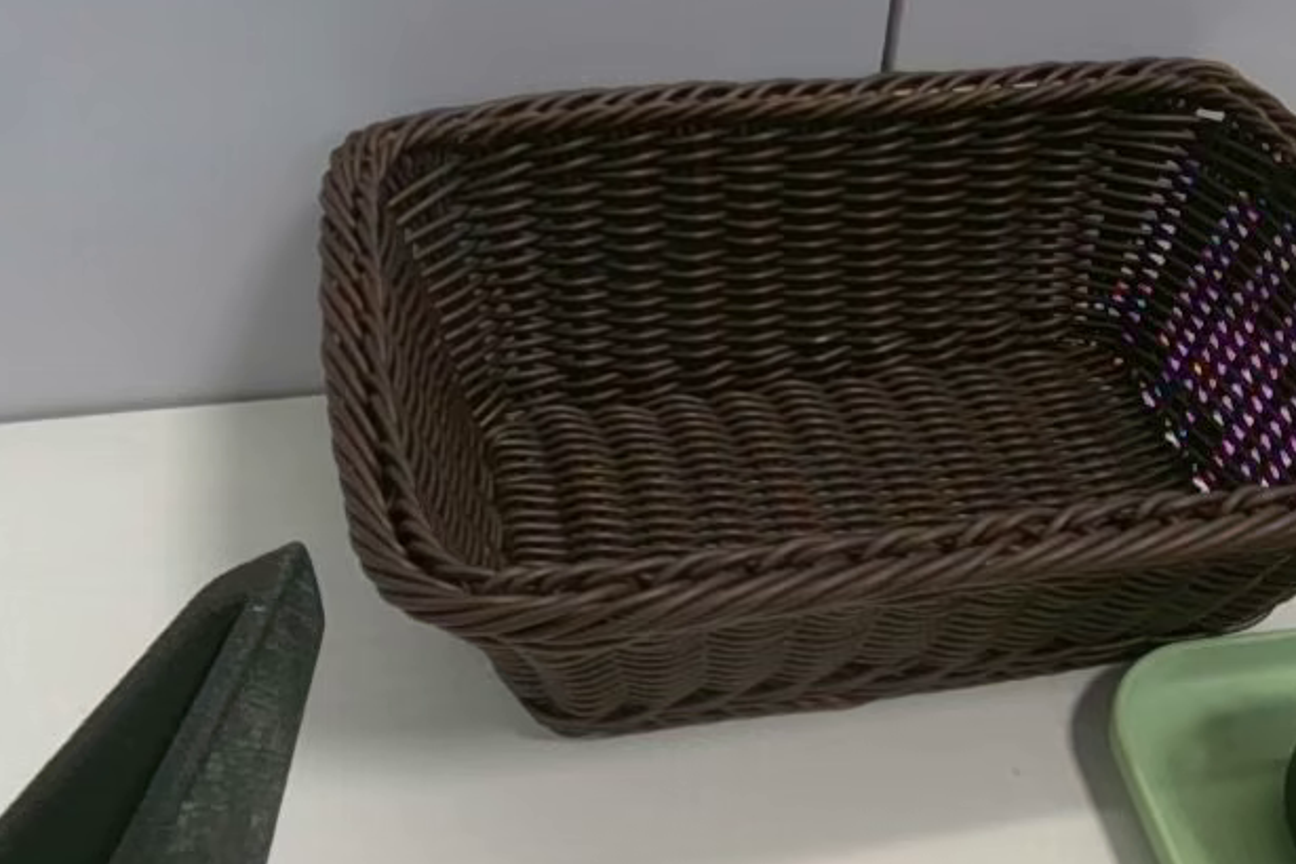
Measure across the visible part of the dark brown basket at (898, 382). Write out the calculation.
Actual size ≈ 19.1 cm
Opposite edges: (890, 76), (962, 683)
Size in the image = √((962 - 890)² + (683 - 76)²) = 611 px
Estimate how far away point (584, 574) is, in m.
0.296
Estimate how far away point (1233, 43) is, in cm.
43.7
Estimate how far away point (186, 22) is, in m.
0.376
